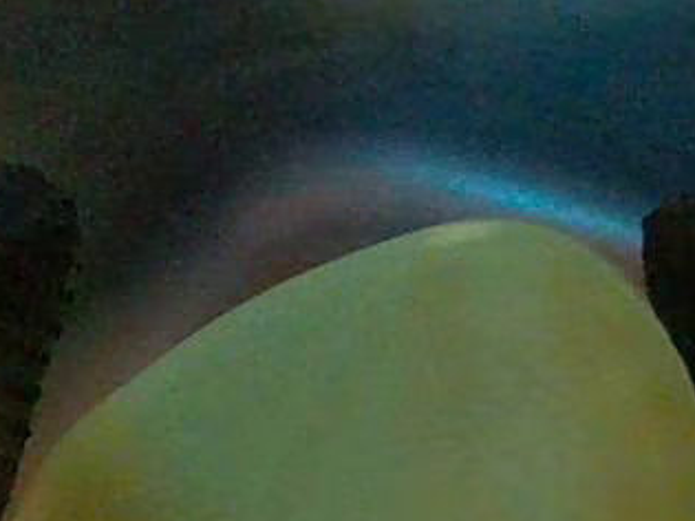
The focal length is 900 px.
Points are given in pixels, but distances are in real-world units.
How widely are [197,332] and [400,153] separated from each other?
5.12 inches

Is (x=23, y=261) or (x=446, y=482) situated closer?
(x=23, y=261)

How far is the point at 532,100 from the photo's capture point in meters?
0.389

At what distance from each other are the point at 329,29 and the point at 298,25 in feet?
0.048

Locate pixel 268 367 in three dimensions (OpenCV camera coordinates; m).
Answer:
(-0.029, 0.039, 0.331)

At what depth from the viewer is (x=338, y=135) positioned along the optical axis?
41.4 centimetres

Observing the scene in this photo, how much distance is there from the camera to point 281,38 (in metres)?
0.379

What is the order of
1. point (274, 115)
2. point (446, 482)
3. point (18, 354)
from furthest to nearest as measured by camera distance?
1. point (274, 115)
2. point (446, 482)
3. point (18, 354)

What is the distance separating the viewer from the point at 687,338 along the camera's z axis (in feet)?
0.313

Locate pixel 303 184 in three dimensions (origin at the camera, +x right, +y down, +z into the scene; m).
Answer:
(-0.021, -0.035, 0.414)

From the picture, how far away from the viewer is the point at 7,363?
3.16 inches

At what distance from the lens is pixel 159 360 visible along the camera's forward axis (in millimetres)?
348

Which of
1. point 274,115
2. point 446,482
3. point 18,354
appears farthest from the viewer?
point 274,115

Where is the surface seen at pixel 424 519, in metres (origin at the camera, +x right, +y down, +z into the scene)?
(0.022, 0.075, 0.270)

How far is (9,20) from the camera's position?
27.5 centimetres

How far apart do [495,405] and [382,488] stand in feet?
0.145

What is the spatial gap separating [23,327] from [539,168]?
1.124 ft

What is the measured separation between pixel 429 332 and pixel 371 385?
0.092 feet

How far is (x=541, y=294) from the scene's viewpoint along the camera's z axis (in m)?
0.316

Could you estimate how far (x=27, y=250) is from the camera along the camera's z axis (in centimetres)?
8.4

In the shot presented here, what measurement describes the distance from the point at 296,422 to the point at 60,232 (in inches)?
8.92

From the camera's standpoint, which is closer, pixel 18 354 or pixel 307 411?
pixel 18 354
